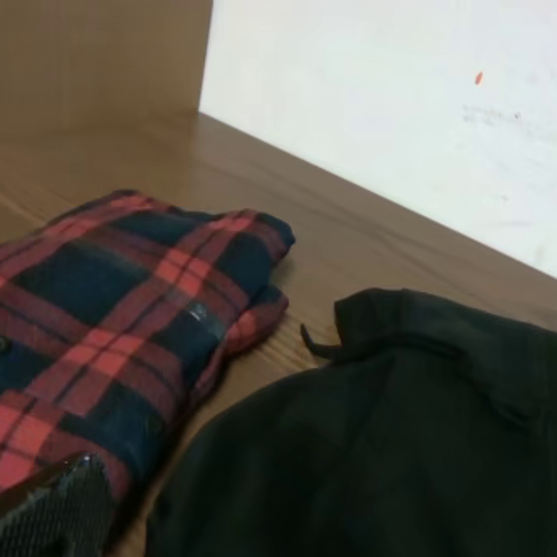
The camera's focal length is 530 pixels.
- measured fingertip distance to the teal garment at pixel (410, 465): 6.5 inches
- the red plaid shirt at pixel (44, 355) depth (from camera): 9.4 inches
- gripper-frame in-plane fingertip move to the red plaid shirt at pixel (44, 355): 5.4 inches to the left, 2.3 inches down
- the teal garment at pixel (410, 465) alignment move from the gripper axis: 1.2 inches to the right, 4.4 inches down
